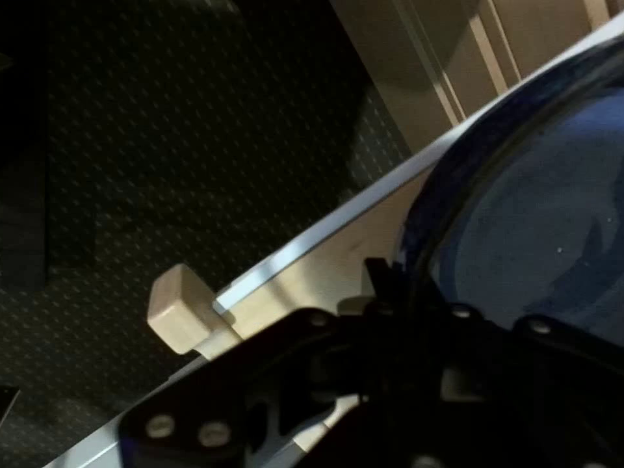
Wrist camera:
* **the spot at pixel (490, 95) z-depth:** 442 millimetres.
* **depth at the bowl seen at (549, 228):** 196 millimetres.
* **depth at the spot at pixel (346, 176):** 983 millimetres.
